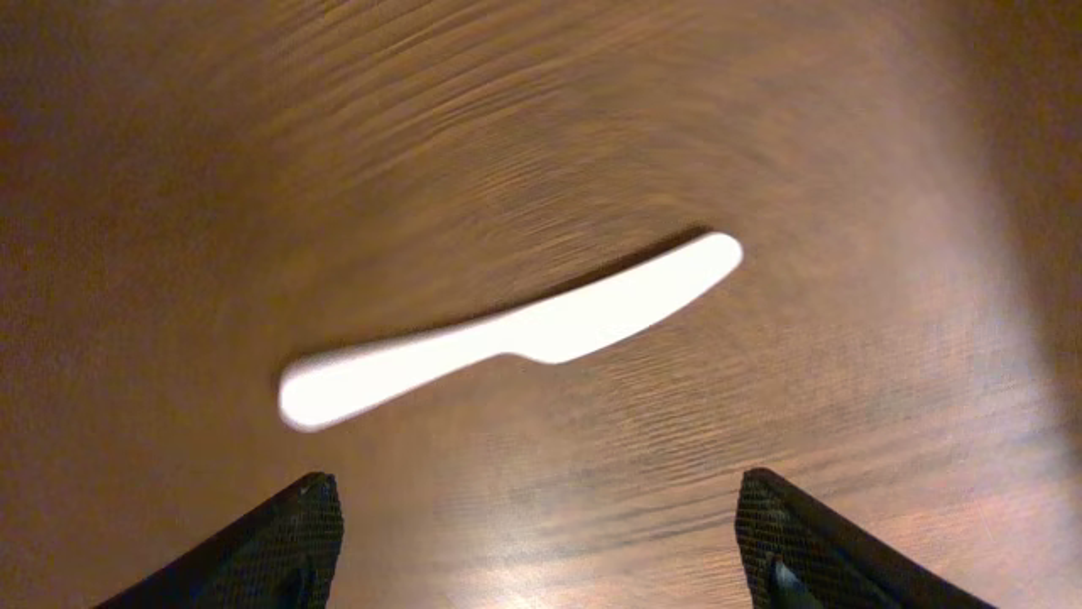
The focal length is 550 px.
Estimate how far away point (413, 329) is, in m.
0.201
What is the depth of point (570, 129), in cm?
17.5
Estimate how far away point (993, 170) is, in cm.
15.8
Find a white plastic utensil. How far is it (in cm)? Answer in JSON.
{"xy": [344, 381], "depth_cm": 20.9}
